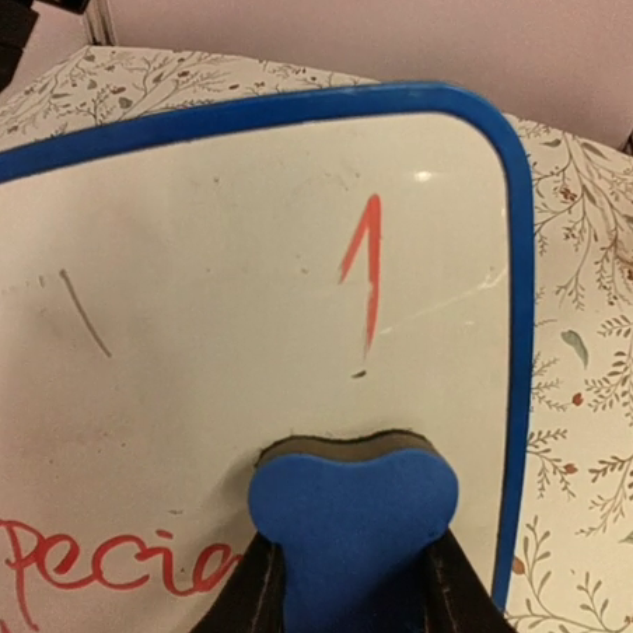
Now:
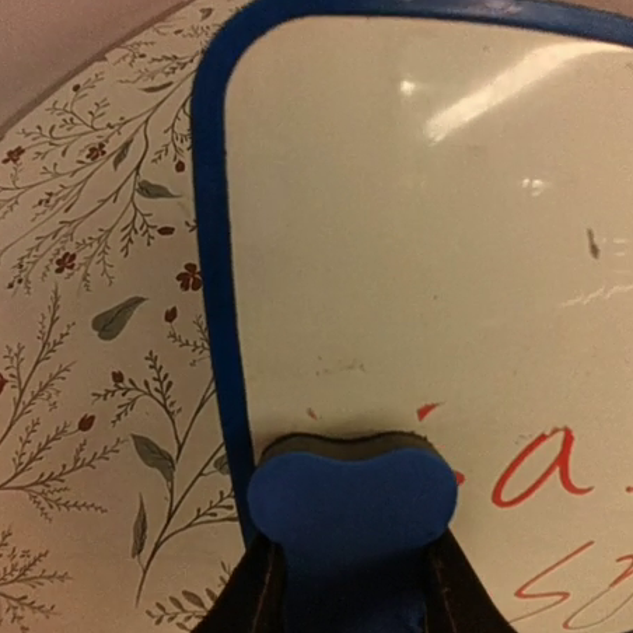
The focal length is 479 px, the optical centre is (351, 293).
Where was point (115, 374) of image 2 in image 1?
out of view
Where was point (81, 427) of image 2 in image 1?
out of view
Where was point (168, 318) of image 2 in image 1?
out of view
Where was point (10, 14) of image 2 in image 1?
out of view
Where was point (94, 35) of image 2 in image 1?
out of view
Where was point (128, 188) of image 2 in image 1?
out of view
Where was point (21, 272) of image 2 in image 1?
out of view
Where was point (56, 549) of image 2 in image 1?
out of view
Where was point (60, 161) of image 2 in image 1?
out of view
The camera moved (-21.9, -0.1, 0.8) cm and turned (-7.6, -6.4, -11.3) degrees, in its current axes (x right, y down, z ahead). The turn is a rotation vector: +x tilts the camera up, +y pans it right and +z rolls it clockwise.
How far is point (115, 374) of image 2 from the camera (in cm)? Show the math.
Match in image 1: out of view, so can't triangulate
Depth: about 21.3 cm
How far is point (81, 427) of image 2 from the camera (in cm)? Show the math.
Match in image 1: out of view, so can't triangulate
Depth: about 19.9 cm
